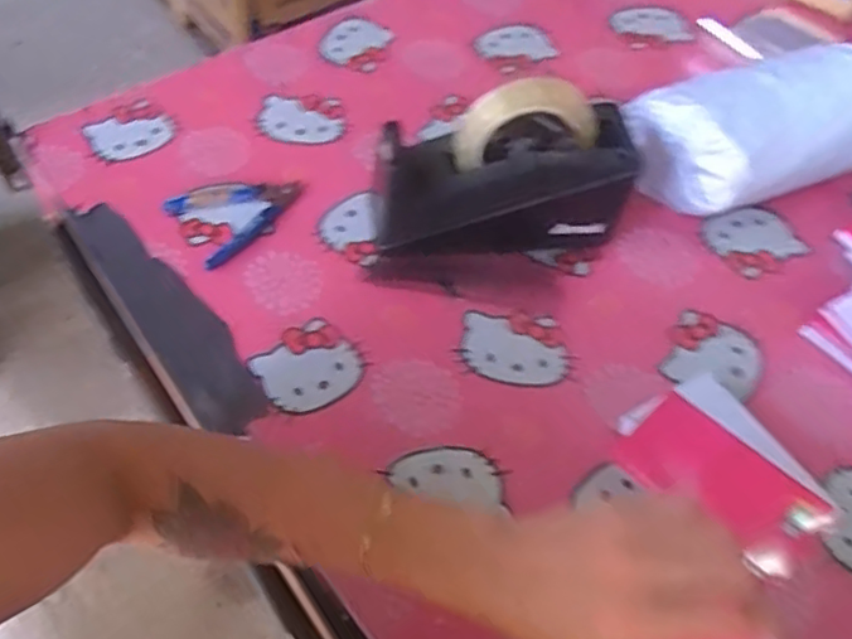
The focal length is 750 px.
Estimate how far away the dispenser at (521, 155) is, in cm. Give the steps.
Edge pixels: (375, 173), (639, 158)
Real size ≈ 20.8 cm
Size in pixels = √((639 − 375)² + (173 − 158)²) = 264 px
Depth = focal length × real size ÷ size in pixels = 750 × 20.8 ÷ 264 = 59.1 cm
